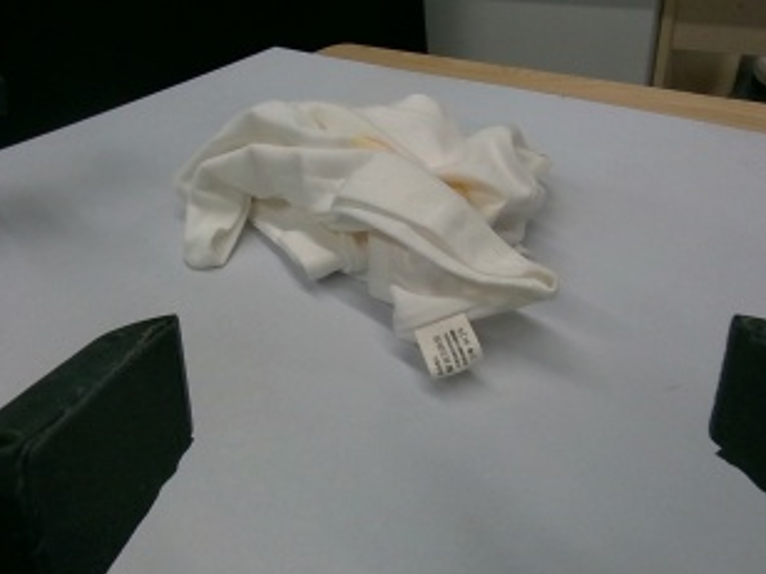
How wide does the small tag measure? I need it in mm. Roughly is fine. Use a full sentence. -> The breadth of the small tag is about 22mm.
